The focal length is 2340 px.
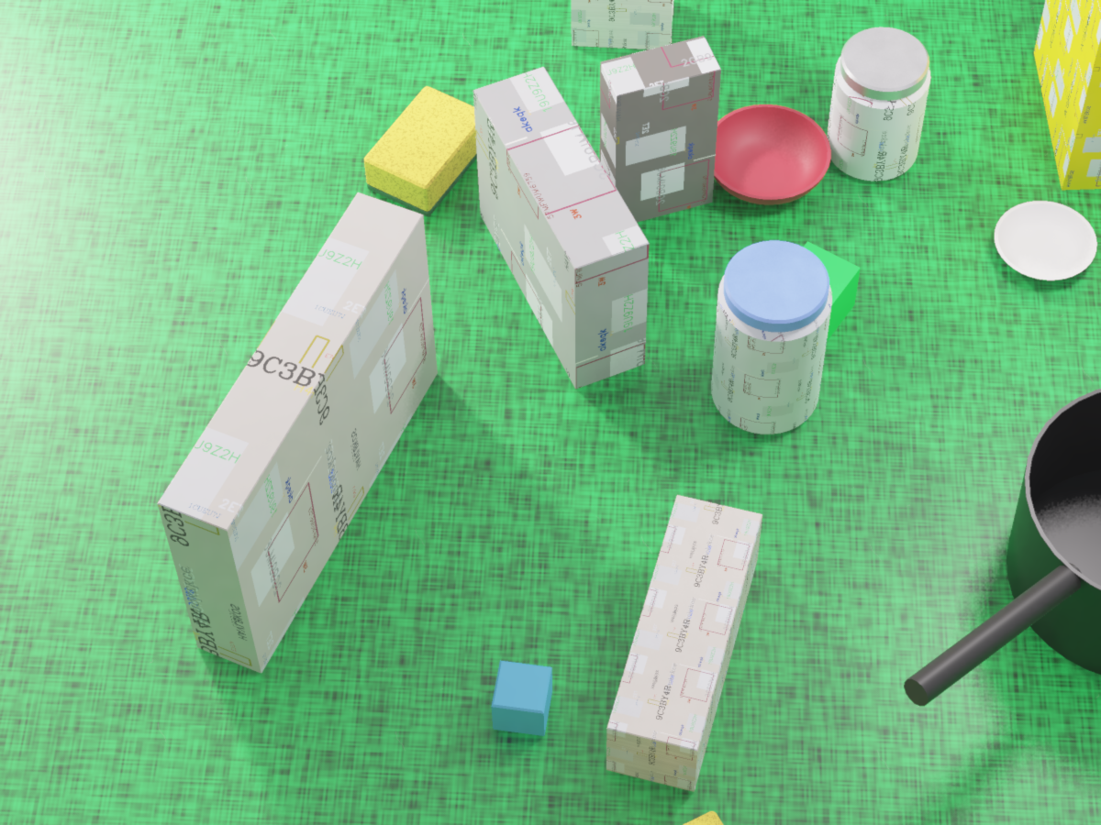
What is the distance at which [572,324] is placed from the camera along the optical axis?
1.863 meters

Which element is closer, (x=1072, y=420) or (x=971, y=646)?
(x=971, y=646)

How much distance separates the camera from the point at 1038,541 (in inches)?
67.68

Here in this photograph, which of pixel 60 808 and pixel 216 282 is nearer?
pixel 60 808

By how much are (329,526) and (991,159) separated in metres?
0.687

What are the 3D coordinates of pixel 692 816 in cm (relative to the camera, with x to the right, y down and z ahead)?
(10.3, 29.5, 171.1)

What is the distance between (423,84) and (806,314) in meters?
0.514

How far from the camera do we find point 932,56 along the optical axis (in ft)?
7.012

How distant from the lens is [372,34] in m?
2.162

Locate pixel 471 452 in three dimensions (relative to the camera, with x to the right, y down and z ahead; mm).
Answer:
(-64, 32, 1896)

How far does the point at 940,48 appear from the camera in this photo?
2.143 m

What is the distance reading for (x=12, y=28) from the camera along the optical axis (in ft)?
7.128

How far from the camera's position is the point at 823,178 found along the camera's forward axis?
80.96 inches

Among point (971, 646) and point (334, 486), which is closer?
point (971, 646)

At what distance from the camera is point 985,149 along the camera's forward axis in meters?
2.072

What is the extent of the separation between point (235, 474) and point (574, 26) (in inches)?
26.50

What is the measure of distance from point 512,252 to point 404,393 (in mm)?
176
